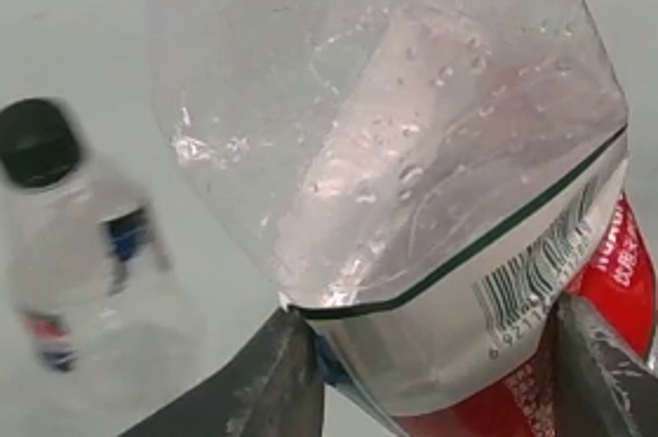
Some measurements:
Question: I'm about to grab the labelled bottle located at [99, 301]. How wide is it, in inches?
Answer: 2.3 inches

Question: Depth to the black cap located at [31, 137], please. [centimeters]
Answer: 31.3 centimeters

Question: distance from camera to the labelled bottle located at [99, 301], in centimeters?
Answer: 34.9 centimeters

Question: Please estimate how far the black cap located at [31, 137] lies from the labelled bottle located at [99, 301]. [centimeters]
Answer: 7.1 centimeters

